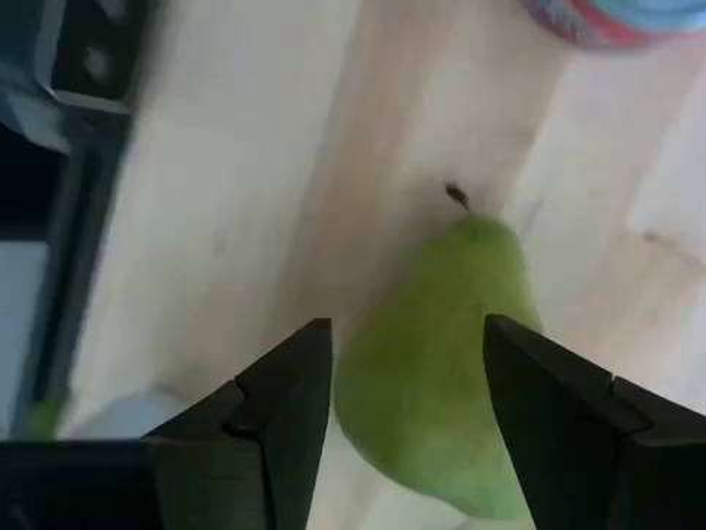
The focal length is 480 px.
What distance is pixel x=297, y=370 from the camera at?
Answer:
The distance between the camera and pixel x=297, y=370 comes out to 8 centimetres.
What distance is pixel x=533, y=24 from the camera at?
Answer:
The distance between the camera and pixel x=533, y=24 comes out to 16 centimetres.
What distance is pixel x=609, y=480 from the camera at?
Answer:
The distance between the camera and pixel x=609, y=480 comes out to 6 centimetres.
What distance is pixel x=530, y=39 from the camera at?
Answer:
The distance between the camera and pixel x=530, y=39 comes out to 17 centimetres.
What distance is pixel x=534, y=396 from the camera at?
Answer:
The distance between the camera and pixel x=534, y=396 comes out to 8 centimetres.
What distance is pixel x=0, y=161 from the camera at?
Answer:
The distance between the camera and pixel x=0, y=161 comes out to 18 centimetres.
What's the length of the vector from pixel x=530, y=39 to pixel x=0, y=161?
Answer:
The estimated distance from pixel x=0, y=161 to pixel x=530, y=39 is 20 centimetres.
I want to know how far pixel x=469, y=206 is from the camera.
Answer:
The estimated depth of pixel x=469, y=206 from the camera is 18 centimetres.
